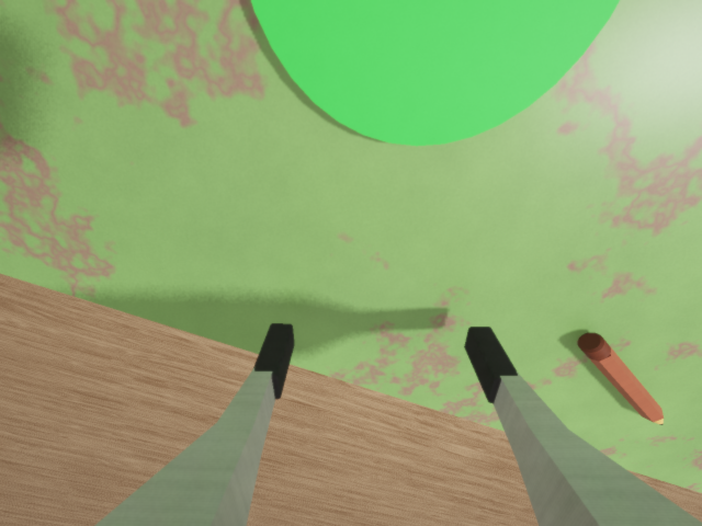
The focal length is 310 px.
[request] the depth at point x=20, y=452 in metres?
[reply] 1.740
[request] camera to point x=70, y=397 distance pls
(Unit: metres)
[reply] 1.478
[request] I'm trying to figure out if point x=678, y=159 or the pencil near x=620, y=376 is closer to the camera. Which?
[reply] point x=678, y=159
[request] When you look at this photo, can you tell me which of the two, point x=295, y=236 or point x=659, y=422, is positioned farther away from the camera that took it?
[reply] point x=659, y=422
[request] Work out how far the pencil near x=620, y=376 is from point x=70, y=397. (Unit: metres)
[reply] 2.080
